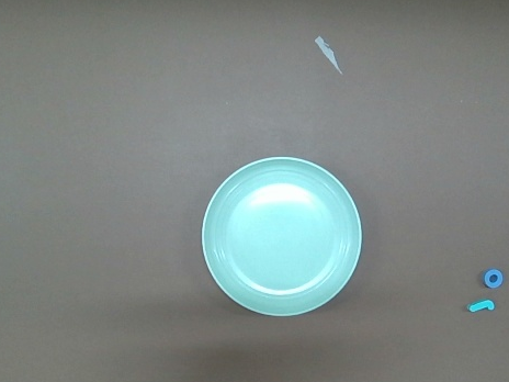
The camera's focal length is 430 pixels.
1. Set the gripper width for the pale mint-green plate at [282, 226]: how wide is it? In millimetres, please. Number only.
197
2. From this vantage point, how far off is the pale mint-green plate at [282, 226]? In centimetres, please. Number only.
54.6
